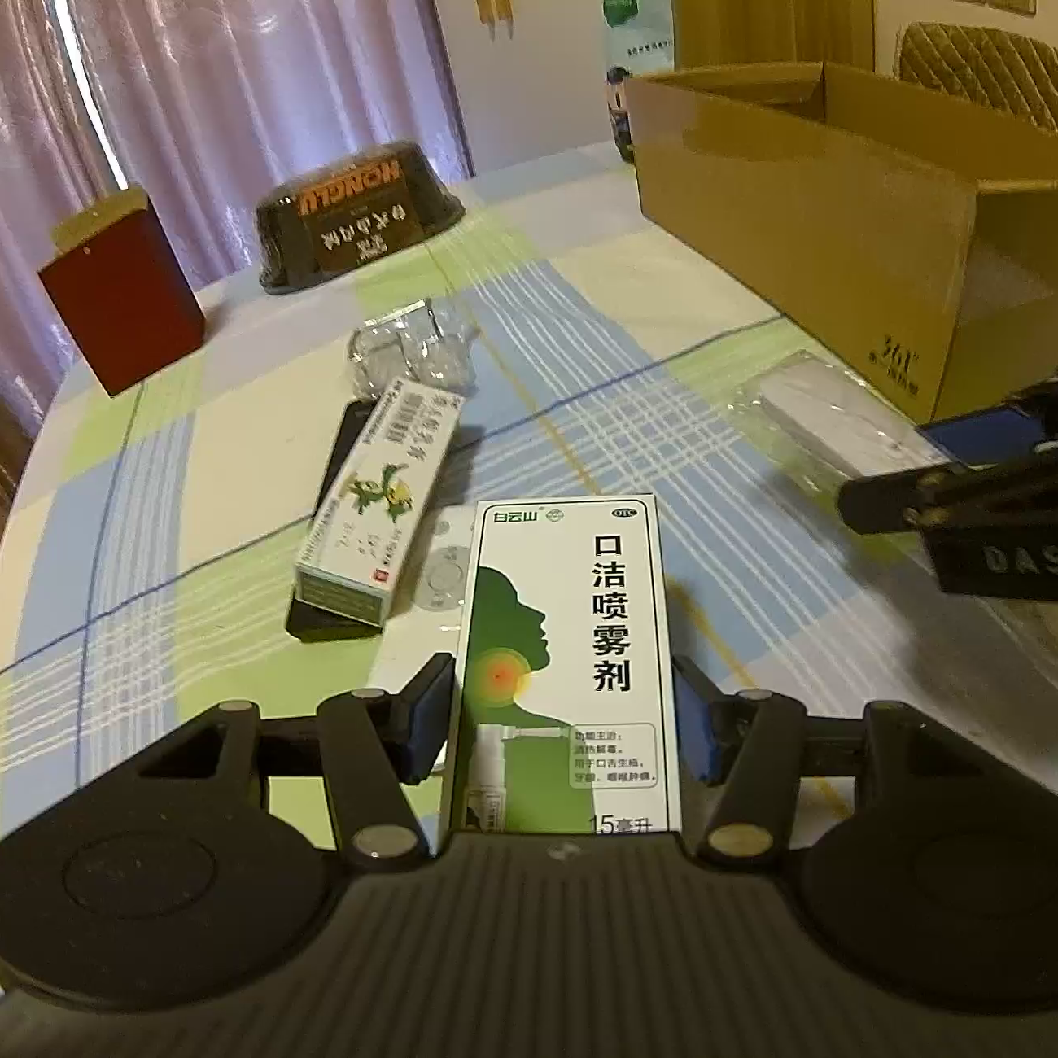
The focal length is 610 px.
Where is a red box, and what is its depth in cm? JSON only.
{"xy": [121, 300], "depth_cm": 38.2}
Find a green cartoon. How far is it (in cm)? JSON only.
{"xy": [370, 505], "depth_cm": 23.2}
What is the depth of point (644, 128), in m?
0.390
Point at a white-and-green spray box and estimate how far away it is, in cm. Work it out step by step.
Pixel: (569, 651)
Opposite edges: (457, 669), (671, 663)
Size in the image = sqrt((671 - 457)^2 + (669 - 663)^2) = 214 px
Actual size: about 5.2 cm
Distance = focal length * actual size / size in the image = 610 * 5.2 / 214 = 14.8 cm
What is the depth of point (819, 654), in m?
0.198
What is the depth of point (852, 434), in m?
0.190
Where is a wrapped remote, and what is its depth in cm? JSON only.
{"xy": [831, 415], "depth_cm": 19.6}
